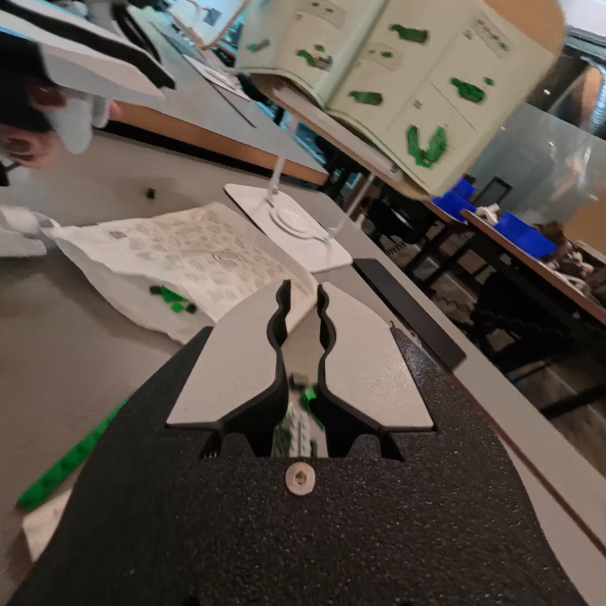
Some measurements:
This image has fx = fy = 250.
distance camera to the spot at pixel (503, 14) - 284 mm
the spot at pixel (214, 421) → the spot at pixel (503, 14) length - 483 mm
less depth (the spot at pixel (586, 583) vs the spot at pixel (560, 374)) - The spot at pixel (586, 583)
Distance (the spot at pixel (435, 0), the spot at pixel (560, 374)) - 4032 mm
